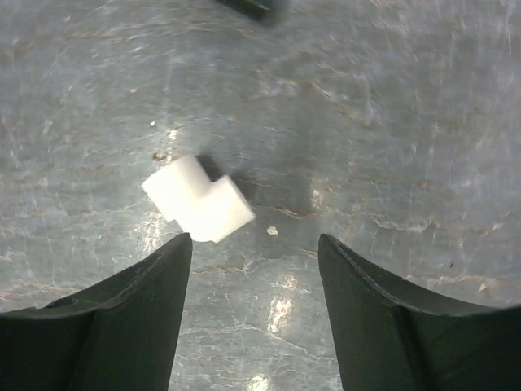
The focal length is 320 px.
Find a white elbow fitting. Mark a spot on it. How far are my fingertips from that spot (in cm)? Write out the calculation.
Where the fingertips would meet: at (254, 240), depth ~ 14.9 cm
White elbow fitting: at (210, 211), depth ~ 19.2 cm
Ahead = object depth - fingertip depth = 19.2 - 14.9 = 4.3 cm
Right of the fingertips ~ -2.7 cm
Down from the fingertips ~ -1.2 cm
Straight-line distance = sqrt(ahead**2 + right**2 + down**2) = sqrt(4.3**2 + (-2.7)**2 + (-1.2)**2) = 5.2 cm
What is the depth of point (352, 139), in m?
0.216
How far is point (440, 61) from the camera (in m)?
0.207
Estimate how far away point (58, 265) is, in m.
0.235
